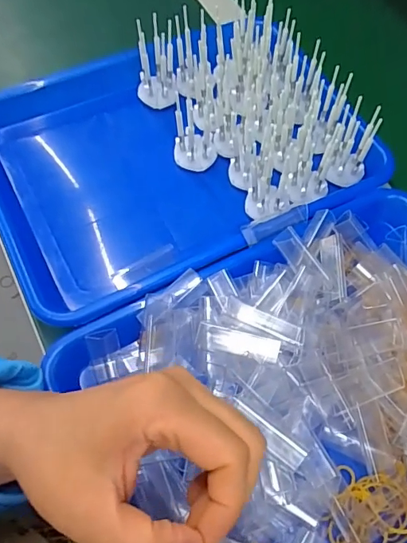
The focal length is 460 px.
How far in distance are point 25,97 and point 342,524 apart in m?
0.452

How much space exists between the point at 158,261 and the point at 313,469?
19.2 centimetres

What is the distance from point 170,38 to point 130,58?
0.187 ft

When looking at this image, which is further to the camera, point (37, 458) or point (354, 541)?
point (354, 541)

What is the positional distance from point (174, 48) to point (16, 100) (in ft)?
0.516

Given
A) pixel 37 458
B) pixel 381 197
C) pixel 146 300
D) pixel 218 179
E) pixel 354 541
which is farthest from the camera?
pixel 218 179

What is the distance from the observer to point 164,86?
1.517ft

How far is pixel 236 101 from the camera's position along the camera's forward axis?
0.464 meters

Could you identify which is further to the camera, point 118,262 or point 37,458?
point 118,262

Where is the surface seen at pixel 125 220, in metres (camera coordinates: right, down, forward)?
(-0.069, -0.046, 0.429)

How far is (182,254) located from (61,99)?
22.3 centimetres

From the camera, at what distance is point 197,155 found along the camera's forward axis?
430 mm

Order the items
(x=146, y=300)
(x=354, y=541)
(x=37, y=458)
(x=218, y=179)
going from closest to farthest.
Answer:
(x=37, y=458) → (x=354, y=541) → (x=146, y=300) → (x=218, y=179)

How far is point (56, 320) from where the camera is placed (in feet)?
1.112

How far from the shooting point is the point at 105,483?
177 millimetres

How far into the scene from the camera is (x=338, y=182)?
418 millimetres

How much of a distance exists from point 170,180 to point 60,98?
0.140 metres

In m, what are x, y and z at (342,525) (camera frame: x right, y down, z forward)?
(0.091, 0.166, 0.282)

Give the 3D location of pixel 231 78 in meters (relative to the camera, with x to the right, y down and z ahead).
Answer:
(0.029, -0.184, 0.448)

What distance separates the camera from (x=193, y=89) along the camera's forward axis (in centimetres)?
47.1

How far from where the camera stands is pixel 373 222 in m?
0.391

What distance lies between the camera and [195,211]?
416 mm

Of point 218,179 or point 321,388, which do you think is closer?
point 321,388
